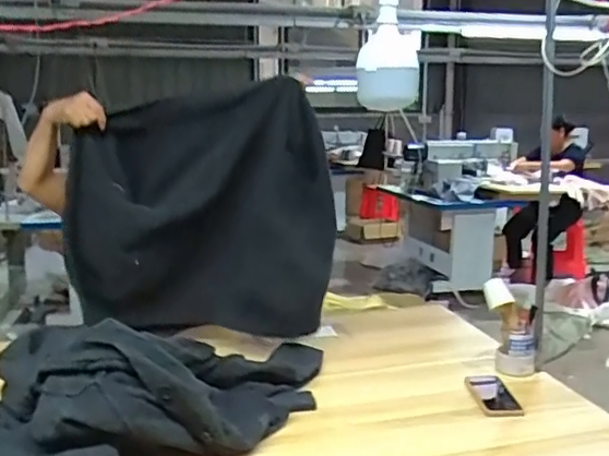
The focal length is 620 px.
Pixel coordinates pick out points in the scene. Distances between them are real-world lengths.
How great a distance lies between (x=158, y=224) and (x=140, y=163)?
0.151 m

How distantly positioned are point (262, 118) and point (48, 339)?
64.2cm

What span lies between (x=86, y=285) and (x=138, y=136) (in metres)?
0.377

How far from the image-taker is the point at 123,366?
1.006m

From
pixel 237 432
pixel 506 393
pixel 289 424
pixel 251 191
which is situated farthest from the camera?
pixel 251 191

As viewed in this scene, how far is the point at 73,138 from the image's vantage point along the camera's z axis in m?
1.417

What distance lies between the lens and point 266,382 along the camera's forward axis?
4.207 ft

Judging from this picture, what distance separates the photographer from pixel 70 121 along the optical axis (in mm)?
1406

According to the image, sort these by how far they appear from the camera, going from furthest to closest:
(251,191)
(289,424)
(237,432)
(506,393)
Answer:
(251,191), (506,393), (289,424), (237,432)

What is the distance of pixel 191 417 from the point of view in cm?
102.5

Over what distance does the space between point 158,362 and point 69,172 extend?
602 mm

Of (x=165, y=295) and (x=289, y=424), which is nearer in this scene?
(x=289, y=424)

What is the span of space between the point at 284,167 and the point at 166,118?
302 mm

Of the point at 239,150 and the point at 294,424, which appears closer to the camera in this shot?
the point at 294,424

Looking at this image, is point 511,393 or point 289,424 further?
point 511,393

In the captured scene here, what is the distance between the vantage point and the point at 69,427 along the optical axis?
0.935 m

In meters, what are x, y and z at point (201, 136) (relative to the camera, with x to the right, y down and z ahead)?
(-0.240, -0.212, 1.441)

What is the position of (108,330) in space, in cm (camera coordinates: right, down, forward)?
(-33.0, 17.2, 104.2)

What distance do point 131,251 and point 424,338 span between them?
78.6cm

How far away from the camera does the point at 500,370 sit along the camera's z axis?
140.0 cm

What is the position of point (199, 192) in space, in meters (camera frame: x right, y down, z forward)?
(-0.248, -0.084, 1.457)

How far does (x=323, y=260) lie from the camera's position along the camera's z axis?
4.896ft

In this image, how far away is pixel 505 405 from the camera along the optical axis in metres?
1.268
